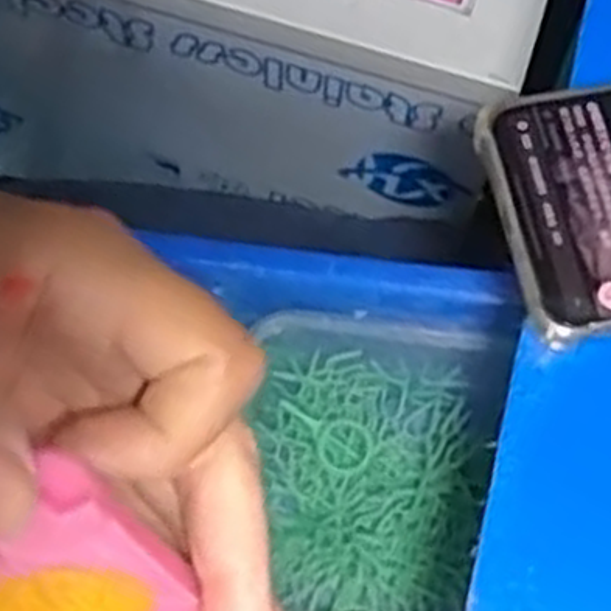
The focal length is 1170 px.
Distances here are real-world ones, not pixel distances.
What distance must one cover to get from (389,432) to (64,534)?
236 millimetres

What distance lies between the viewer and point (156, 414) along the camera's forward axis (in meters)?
0.222

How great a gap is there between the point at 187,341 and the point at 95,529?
1.51 inches

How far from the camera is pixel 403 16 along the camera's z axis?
537 millimetres

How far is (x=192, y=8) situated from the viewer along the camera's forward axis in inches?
21.69

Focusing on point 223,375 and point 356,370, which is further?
point 356,370

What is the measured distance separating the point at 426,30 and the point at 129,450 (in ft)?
1.171

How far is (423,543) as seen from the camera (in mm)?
424

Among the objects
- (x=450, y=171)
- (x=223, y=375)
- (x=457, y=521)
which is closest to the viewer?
(x=223, y=375)

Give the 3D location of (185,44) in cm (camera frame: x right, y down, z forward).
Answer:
(-6.0, -13.1, 58.2)

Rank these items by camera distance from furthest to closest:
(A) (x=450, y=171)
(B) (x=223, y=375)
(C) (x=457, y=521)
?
(A) (x=450, y=171) > (C) (x=457, y=521) > (B) (x=223, y=375)

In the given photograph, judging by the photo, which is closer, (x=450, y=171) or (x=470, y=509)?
(x=470, y=509)

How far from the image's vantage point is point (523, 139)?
0.339 m

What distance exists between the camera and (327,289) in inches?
16.67

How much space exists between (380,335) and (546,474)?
127 mm

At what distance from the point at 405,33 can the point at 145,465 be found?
0.355 metres

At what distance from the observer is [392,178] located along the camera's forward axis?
0.638 metres

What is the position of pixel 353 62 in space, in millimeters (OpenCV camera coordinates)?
(23, -115, 546)

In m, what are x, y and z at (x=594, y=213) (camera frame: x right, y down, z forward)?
(0.083, -0.026, 0.328)

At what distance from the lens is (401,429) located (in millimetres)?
441

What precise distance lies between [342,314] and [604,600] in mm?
160

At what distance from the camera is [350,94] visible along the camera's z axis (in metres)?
0.574
